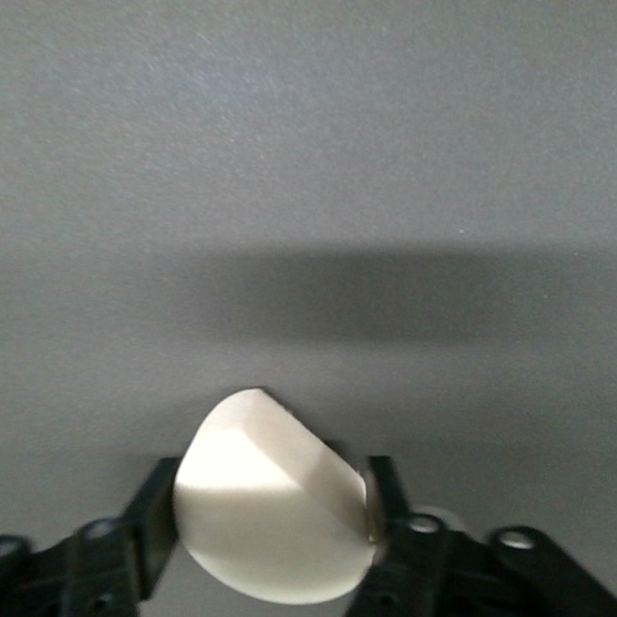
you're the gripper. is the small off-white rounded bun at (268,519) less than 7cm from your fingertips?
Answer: yep
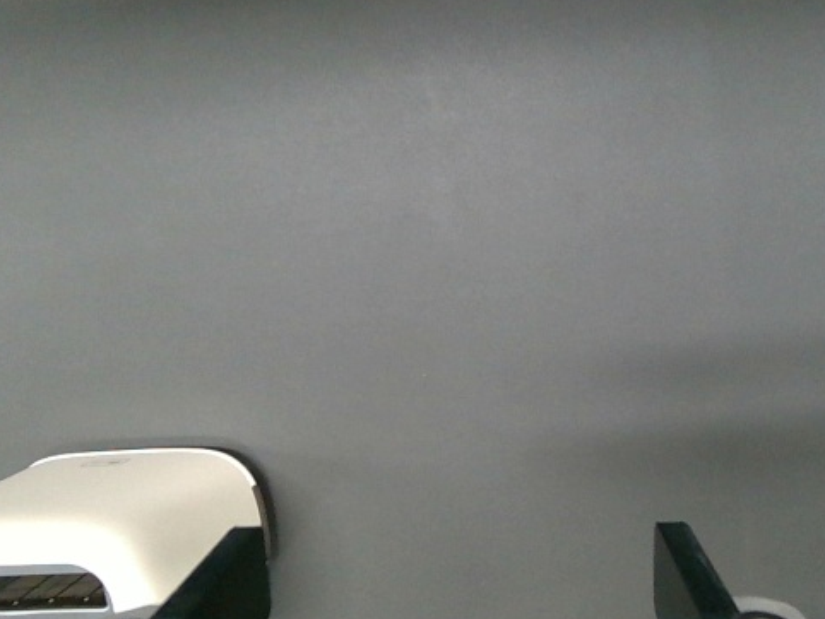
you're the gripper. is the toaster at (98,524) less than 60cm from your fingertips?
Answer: yep
